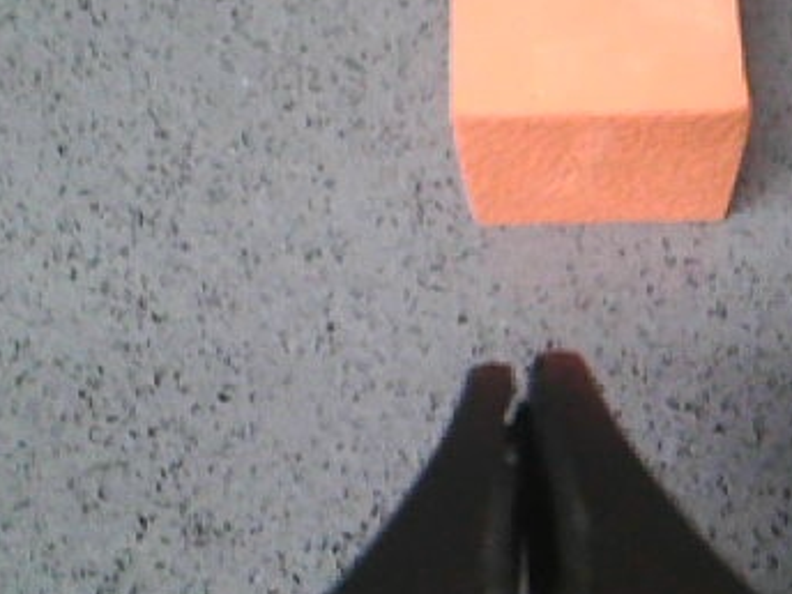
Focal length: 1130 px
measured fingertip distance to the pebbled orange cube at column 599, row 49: 11.7 cm.
